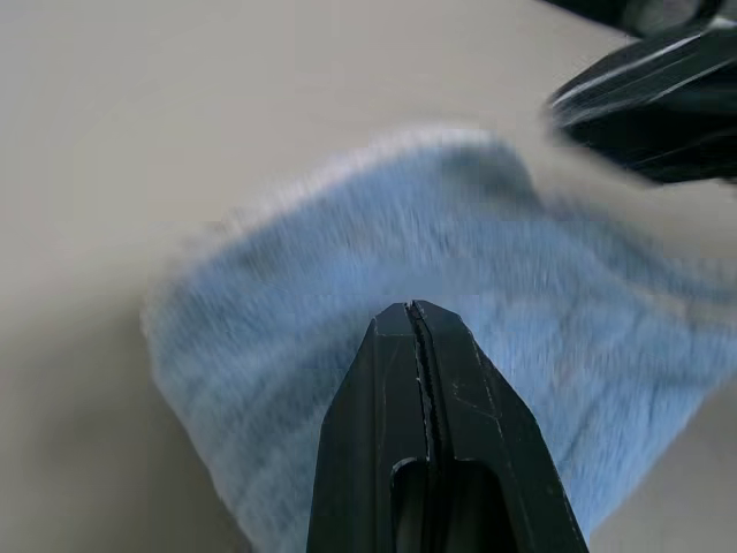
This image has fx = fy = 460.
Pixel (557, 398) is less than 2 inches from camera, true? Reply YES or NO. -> NO
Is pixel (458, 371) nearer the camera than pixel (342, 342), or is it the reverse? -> Of pixel (458, 371) and pixel (342, 342), the one in front from the camera's view is pixel (458, 371).
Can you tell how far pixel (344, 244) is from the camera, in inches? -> Along the camera's viewing axis, pixel (344, 244) is 4.9 inches out.
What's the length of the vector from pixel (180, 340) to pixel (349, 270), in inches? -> In the real scene, pixel (180, 340) and pixel (349, 270) are separated by 1.8 inches, point to point.
